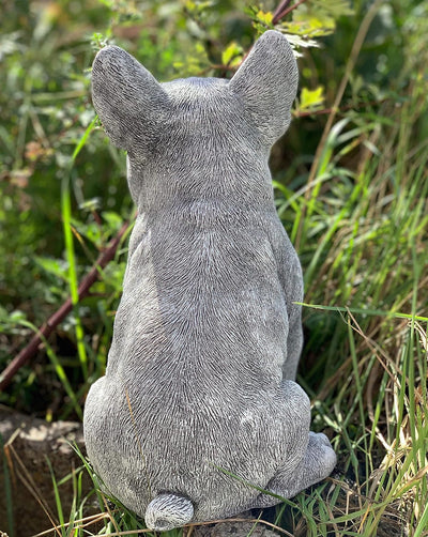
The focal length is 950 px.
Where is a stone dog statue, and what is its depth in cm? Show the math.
Location: (203, 301)
Edges: (199, 78), (203, 519)
Size in pixels = sqrt((203 - 199)**2 + (519 - 78)**2) = 441 px
Actual size ~ 30.0 cm
Distance = focal length * actual size / size in pixels = 950 * 30.0 / 441 = 64.6 cm
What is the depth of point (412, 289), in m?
0.868
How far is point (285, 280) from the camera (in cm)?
69.0
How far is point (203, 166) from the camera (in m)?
0.655
